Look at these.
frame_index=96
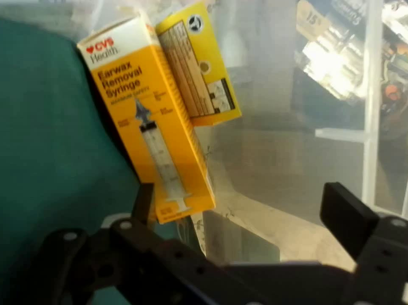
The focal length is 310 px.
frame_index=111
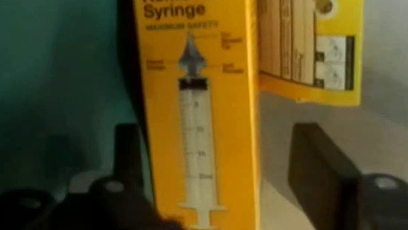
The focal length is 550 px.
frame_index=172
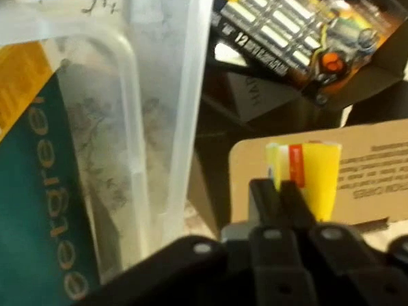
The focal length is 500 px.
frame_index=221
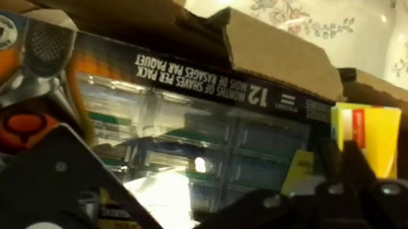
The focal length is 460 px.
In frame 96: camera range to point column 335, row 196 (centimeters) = 15.0
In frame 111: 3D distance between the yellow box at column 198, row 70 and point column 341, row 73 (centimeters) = 5.5
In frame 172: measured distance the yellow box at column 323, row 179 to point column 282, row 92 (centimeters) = 45.0
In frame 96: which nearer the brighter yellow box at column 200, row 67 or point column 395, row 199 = point column 395, row 199
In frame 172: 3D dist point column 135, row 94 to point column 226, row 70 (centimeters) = 25.4
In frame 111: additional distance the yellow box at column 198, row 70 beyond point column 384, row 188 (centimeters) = 7.7
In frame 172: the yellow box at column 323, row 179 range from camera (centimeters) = 16.6
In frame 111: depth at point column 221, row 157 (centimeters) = 22.2
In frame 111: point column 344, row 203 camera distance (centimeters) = 14.1
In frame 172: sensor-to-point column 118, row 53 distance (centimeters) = 30.0
